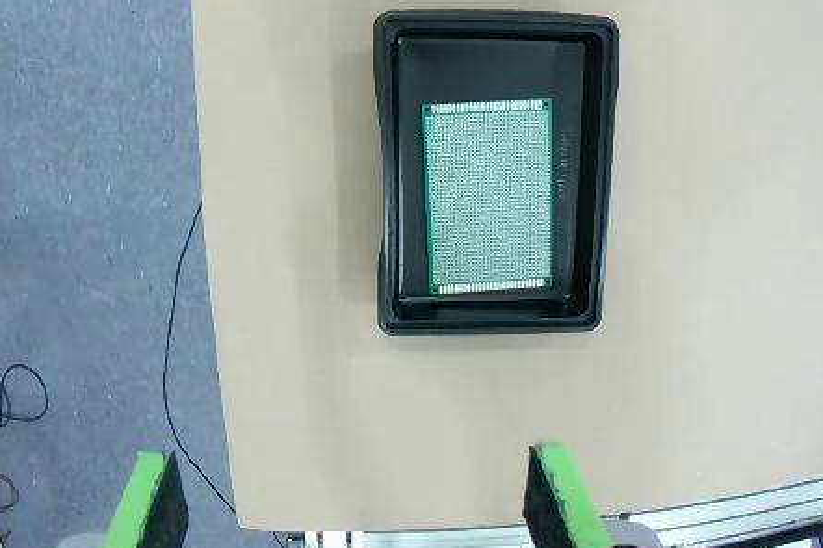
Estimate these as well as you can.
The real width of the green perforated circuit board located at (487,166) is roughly 8.0 centimetres.
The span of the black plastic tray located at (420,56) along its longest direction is 18.8 centimetres.
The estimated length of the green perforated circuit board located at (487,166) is 11.8 centimetres.
